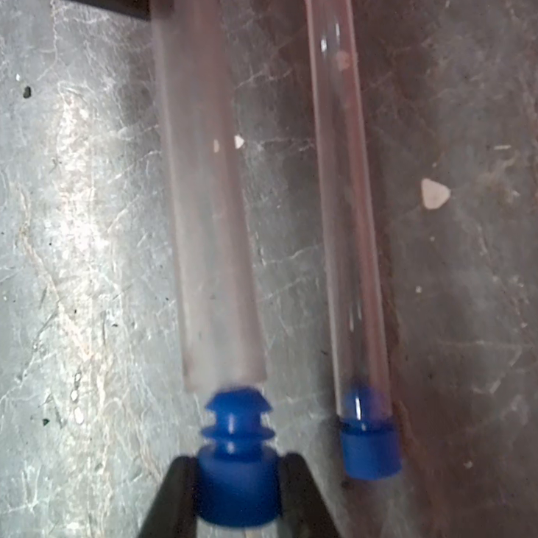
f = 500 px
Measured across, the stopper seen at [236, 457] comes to 1.4 centimetres.
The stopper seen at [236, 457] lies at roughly 8.9 centimetres from the camera.
